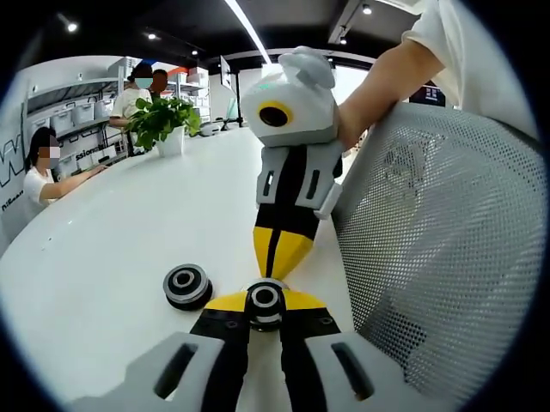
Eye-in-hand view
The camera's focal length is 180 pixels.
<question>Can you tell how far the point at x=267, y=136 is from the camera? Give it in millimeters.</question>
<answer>about 156 mm</answer>
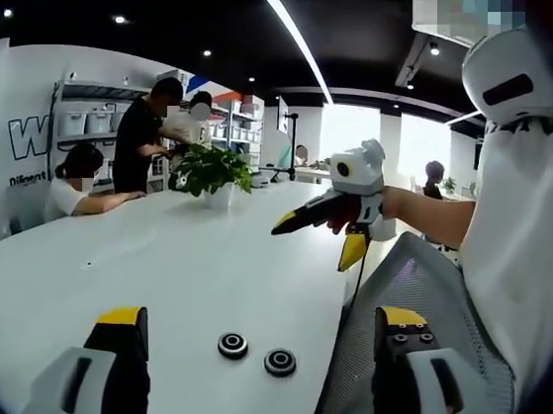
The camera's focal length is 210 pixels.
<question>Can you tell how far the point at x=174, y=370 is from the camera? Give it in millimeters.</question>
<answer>about 193 mm</answer>
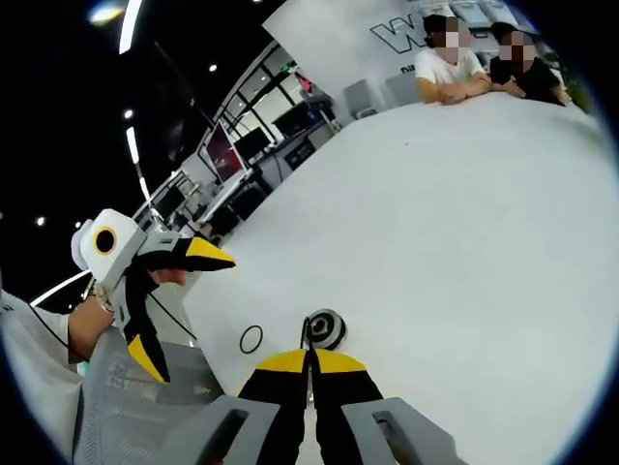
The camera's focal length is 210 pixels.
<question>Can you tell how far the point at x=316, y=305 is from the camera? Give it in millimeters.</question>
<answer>about 232 mm</answer>
